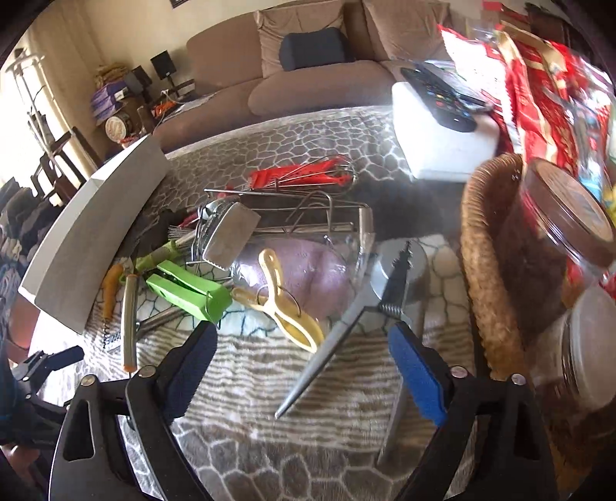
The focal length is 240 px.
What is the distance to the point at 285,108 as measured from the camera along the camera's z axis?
85.1cm

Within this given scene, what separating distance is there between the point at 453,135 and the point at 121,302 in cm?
46.1

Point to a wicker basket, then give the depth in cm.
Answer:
(485, 270), 10.0 cm

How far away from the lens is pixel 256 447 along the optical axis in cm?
13.0

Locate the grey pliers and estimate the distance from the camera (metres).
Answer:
(308, 382), 0.147 metres

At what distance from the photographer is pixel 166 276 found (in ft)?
0.73

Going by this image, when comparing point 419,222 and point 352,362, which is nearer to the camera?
point 352,362

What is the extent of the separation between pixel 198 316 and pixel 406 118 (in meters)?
0.32

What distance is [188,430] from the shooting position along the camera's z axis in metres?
0.14

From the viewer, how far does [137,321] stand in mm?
226

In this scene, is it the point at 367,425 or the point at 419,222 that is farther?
the point at 419,222

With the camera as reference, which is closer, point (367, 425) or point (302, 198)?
point (367, 425)

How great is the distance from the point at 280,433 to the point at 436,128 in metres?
0.31

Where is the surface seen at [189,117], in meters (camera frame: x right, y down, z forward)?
(-0.554, -0.678, 0.925)

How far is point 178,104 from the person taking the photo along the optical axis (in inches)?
43.79

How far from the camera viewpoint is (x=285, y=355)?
0.571 ft

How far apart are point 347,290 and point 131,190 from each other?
1.361ft

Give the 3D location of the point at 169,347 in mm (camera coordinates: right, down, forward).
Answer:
(-134, 92, 198)

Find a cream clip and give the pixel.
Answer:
(285,312)

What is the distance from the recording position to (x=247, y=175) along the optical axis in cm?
35.3

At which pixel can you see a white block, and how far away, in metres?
(435,154), 0.222 metres
